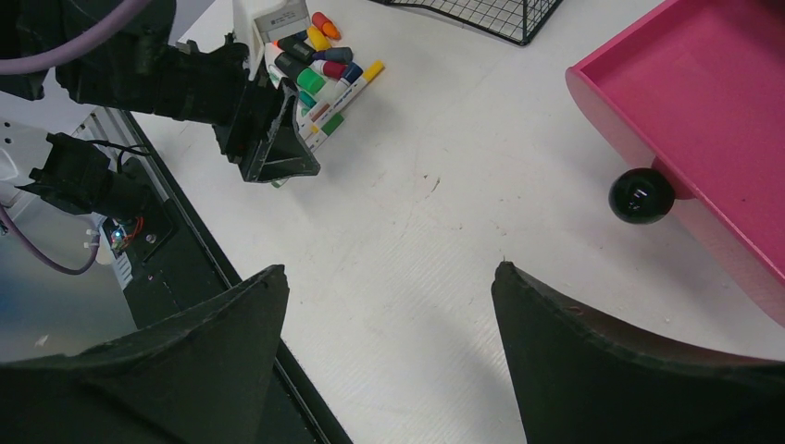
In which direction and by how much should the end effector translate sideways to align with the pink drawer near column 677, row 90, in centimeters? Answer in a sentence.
Centering the tool tip on the pink drawer near column 677, row 90 calls for a sideways translation of 17.0 centimeters right.

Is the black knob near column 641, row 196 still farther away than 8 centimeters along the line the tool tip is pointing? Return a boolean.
false

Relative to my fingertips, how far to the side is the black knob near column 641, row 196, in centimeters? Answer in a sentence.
In the left-right direction, the black knob near column 641, row 196 is displaced from the claw by 12.8 centimeters right.

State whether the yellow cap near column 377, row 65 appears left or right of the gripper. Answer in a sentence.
For alignment with the yellow cap near column 377, row 65, the direction of travel is left.

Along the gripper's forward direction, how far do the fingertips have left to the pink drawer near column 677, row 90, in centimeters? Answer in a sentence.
The pink drawer near column 677, row 90 lies ahead of the gripper tips, along the gripper axis, by 13.1 centimeters.

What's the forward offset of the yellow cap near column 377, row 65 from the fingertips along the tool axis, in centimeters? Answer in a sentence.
The fingertips would draw even with the yellow cap near column 377, row 65 after a forward move of 38.9 centimeters.

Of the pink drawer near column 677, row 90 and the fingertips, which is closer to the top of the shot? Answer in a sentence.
The pink drawer near column 677, row 90 is closer to the top edge than the fingertips.

